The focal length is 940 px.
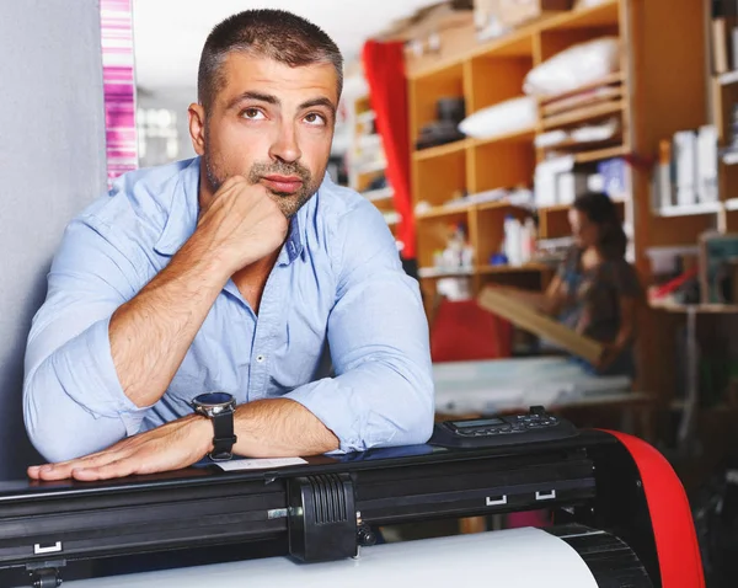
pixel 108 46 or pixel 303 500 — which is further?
pixel 108 46

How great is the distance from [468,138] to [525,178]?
1.54 feet

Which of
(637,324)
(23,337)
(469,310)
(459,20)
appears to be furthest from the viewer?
(459,20)

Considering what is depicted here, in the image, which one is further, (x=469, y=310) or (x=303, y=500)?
(x=469, y=310)

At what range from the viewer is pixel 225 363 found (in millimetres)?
1324

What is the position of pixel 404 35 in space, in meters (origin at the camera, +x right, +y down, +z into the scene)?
(0.24, -1.76, 6.38)

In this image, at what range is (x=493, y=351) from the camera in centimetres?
412

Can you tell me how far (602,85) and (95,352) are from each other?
3844mm

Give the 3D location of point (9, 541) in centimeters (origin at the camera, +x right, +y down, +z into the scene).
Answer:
(-30, 21, 78)

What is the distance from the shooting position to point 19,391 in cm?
129

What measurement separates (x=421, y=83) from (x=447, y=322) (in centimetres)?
293

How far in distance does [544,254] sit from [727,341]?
3.94 ft

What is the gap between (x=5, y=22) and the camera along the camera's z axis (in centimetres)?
125

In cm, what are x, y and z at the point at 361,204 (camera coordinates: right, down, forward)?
(-1, -14, 143)

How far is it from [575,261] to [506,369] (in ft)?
3.01

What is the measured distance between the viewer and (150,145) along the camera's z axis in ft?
5.89

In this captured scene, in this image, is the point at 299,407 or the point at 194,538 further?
the point at 299,407

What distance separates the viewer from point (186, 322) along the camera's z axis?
1.10 metres

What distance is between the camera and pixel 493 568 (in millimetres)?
854

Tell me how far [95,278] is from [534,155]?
4.89 metres

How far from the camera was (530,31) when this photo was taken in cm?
507

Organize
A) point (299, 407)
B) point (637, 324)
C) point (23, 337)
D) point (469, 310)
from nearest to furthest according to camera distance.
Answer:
1. point (299, 407)
2. point (23, 337)
3. point (637, 324)
4. point (469, 310)

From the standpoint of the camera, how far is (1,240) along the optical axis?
1.26 metres
